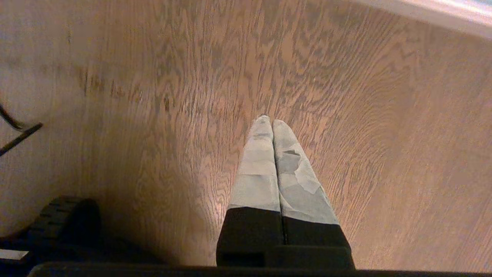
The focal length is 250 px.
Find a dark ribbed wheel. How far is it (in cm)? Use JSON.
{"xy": [67, 223], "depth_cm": 43.1}
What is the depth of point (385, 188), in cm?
54.1
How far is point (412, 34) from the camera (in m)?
0.453
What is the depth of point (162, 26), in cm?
44.7
